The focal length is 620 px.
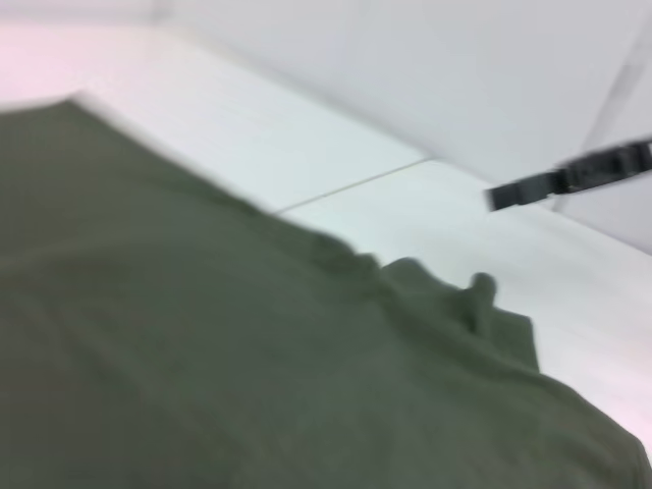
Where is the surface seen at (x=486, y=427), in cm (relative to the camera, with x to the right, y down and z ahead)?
(11.0, 11.7, 41.0)

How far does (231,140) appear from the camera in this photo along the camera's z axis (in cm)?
74.8

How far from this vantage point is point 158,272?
0.472 meters

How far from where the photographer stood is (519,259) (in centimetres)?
66.8

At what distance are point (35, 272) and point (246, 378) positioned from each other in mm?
170

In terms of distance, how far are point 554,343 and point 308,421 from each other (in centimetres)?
26.2

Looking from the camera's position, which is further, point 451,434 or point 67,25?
point 67,25

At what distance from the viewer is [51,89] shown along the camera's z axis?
73.7 cm

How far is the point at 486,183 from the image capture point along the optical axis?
2.793 ft

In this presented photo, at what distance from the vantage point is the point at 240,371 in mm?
401

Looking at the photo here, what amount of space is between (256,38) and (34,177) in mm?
562

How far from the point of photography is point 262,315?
45.9cm

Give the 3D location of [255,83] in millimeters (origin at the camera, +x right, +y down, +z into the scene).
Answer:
(-100, -260, 974)

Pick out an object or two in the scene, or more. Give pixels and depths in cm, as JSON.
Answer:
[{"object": "shirt", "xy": [205, 357], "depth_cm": 40.5}]

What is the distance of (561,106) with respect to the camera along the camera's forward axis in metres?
0.784

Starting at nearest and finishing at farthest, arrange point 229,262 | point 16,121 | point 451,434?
point 451,434 < point 229,262 < point 16,121

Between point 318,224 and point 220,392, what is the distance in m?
0.271

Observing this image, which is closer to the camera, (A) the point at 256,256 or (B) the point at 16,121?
(A) the point at 256,256
